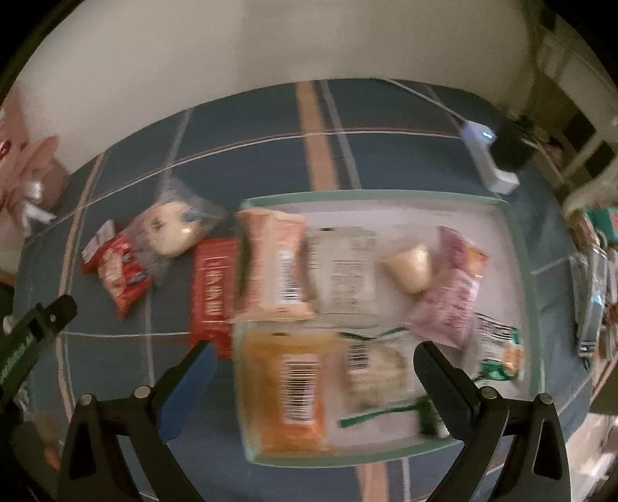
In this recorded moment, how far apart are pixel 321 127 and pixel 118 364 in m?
0.39

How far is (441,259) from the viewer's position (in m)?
0.18

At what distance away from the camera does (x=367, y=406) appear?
16.8cm

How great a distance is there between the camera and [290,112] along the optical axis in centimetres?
28.6

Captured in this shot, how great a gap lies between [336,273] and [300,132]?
0.20 metres

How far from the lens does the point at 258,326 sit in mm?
183

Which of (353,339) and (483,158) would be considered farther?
(483,158)

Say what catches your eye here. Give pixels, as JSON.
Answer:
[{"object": "flat tray", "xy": [518, 247]}]

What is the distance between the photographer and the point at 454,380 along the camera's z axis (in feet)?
0.22

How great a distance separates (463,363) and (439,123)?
338 mm

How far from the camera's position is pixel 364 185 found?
242 millimetres

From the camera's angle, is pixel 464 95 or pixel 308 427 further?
pixel 464 95

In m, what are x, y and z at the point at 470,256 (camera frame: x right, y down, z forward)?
(0.137, -0.012, 0.173)

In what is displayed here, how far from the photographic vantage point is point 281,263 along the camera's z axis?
17.1 centimetres

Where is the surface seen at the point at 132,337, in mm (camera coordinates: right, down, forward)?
(-203, 75, 201)

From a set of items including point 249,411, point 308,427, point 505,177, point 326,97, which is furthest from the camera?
point 326,97

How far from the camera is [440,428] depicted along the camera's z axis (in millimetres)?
145

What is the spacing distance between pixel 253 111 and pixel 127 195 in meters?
0.23
